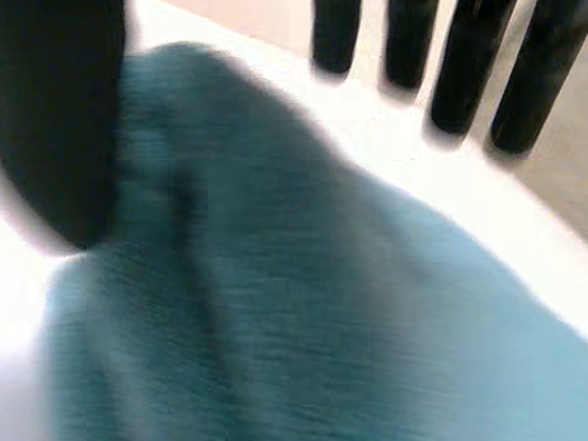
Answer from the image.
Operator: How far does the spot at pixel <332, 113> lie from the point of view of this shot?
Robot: 61.2 cm.
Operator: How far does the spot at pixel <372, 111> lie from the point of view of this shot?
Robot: 68.7 cm.
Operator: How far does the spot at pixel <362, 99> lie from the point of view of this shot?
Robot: 70.7 cm.
